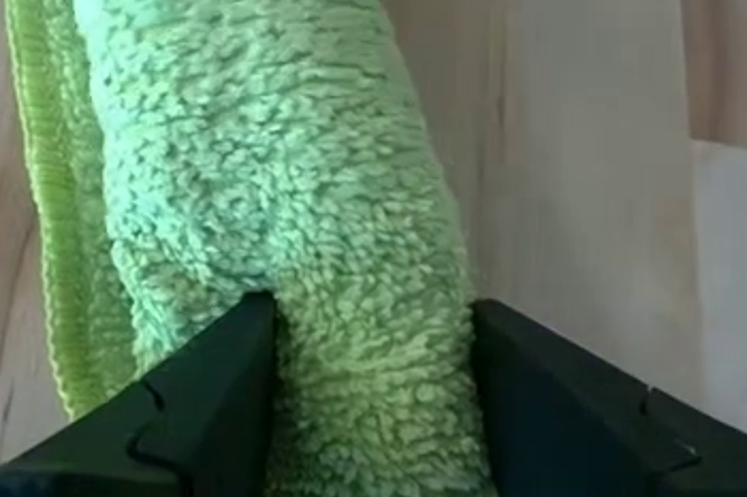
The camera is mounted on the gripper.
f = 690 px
Seen from the hand camera, aiming at the green cloth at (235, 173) calls for a shift up.
Measured sideways from the fingers, the position of the green cloth is 2.2cm left.
